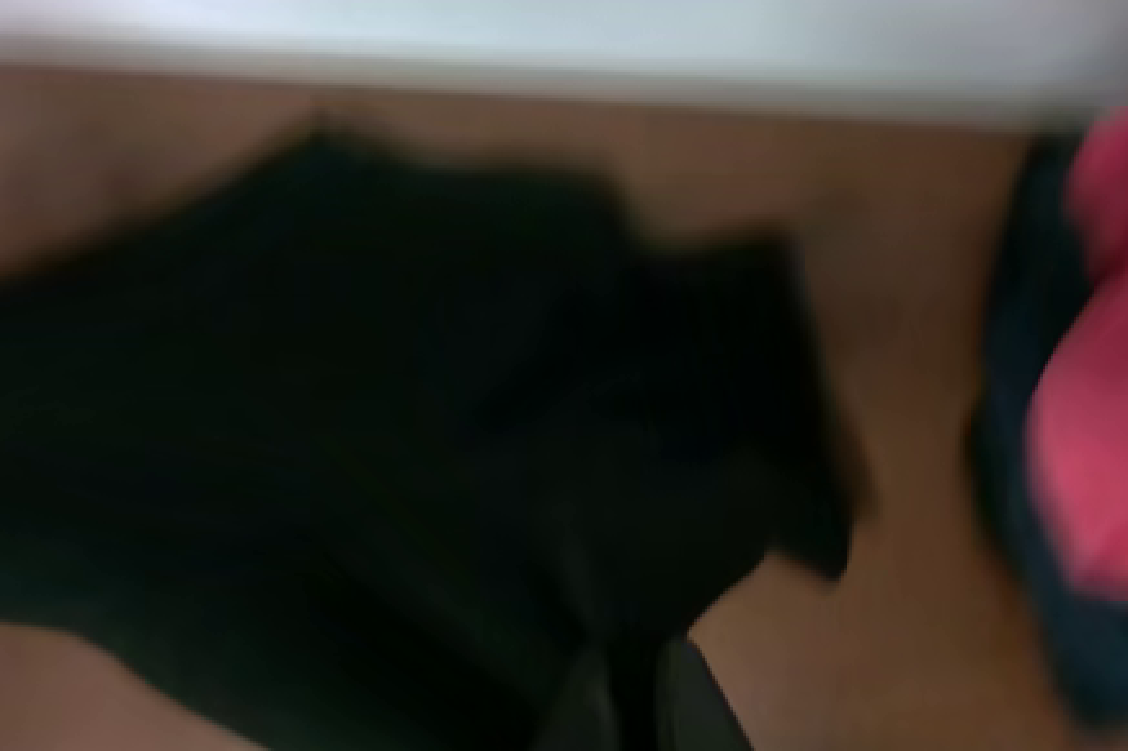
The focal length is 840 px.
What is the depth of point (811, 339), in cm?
45.9
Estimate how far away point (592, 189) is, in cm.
50.3
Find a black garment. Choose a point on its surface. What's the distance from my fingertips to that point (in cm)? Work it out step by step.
Where the fingertips would meet: pixel (630, 708), depth ≈ 9.5 cm
Black garment: pixel (372, 445), depth ≈ 48.1 cm
Ahead = object depth − fingertip depth = 48.1 − 9.5 = 38.6 cm
Right of the fingertips ≈ -14.9 cm
Down from the fingertips ≈ -1.0 cm
Distance = √(ahead² + right² + down²) = √(38.6² + (-14.9)² + (-1.0)²) = 41.4 cm
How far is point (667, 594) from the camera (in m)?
0.43
